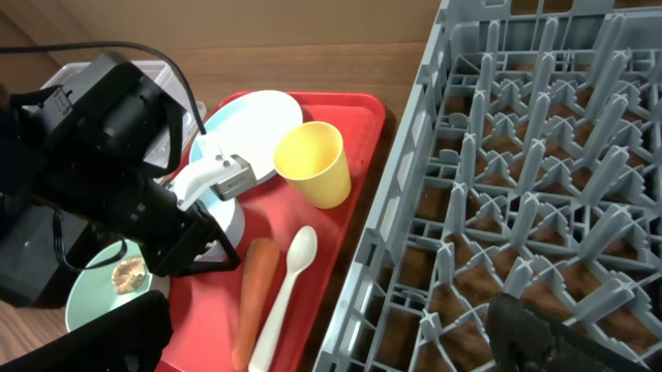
The lateral shift required before the jaws line up with the spoon is 2.9 cm to the left.
Only counting the approach direction, the red tray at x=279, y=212 is forward of the fingertip plane by 29.6 cm.
Lining my fingers up with the grey rack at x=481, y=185 takes a sideways move of 15.5 cm to the right.
The spoon lies ahead of the gripper tips, along the gripper axis, by 23.2 cm.
The arm's lateral step to align the jaws with the red tray is 6.2 cm to the left.
